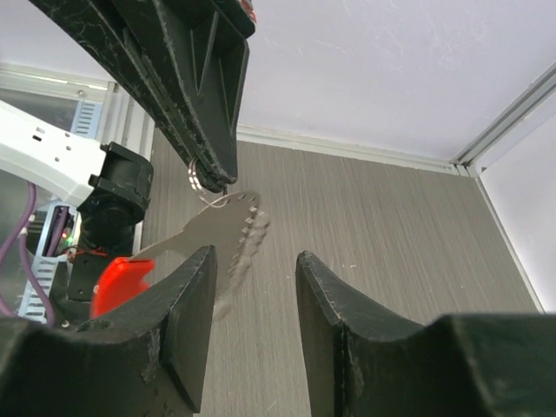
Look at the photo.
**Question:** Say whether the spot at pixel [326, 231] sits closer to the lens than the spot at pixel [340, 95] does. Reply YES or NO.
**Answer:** YES

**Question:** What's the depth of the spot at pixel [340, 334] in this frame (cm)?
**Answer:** The spot at pixel [340, 334] sits about 6.9 cm away.

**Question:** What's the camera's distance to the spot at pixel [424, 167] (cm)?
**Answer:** 85.5 cm.

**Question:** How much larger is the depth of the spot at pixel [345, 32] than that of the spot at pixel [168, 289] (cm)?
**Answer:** Something like 53.4 cm.

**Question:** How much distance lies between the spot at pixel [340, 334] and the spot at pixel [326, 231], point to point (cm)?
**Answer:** Roughly 57.7 cm in a straight line.

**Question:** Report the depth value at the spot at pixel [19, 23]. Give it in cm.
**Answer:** Around 55.9 cm.

